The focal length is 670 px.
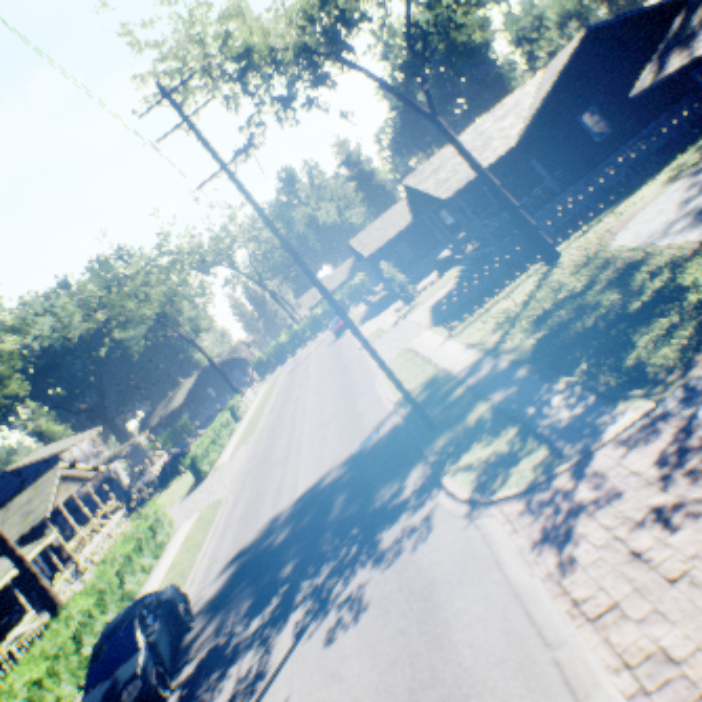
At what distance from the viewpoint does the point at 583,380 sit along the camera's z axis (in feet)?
47.5

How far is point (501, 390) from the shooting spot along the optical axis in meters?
17.3

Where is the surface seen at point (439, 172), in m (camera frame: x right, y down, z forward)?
(4.62, -9.65, 35.10)

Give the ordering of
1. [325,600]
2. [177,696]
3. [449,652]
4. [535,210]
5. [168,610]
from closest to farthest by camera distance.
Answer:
[449,652]
[325,600]
[177,696]
[168,610]
[535,210]

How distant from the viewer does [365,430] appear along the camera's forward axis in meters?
24.4

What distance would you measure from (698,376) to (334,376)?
32276 millimetres

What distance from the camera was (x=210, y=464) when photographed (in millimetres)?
44642

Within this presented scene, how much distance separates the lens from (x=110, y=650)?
53.4 feet

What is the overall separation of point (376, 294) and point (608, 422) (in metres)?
66.9

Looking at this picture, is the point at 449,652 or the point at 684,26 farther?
the point at 684,26

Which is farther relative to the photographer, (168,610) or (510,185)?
(510,185)

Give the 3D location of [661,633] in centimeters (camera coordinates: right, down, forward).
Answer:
(307, 275, 747)

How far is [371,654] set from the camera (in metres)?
11.1

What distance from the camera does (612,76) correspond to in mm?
32538

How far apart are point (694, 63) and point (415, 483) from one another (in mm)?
15037

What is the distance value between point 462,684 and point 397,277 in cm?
3824

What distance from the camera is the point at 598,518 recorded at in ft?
32.5

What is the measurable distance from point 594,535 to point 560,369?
681 centimetres

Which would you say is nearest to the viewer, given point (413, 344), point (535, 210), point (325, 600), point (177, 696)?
point (325, 600)

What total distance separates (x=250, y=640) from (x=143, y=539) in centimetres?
1618

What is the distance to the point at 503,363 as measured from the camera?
757 inches

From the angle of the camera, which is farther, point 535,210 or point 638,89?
point 535,210

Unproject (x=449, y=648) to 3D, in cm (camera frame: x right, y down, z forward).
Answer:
(128, 391, 985)
